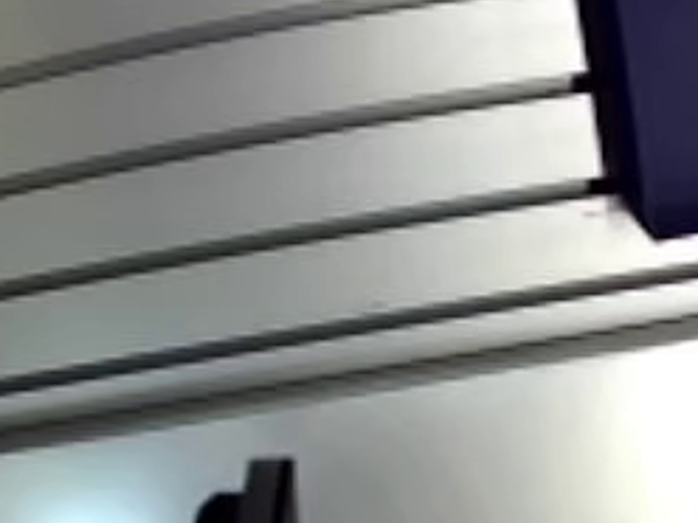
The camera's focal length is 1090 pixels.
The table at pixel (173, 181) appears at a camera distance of 0.488 m.
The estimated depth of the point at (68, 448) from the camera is 0.518 m.
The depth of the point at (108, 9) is 0.459 m.
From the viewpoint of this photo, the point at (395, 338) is 0.518 m away.
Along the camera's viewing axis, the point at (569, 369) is 0.517 m out.
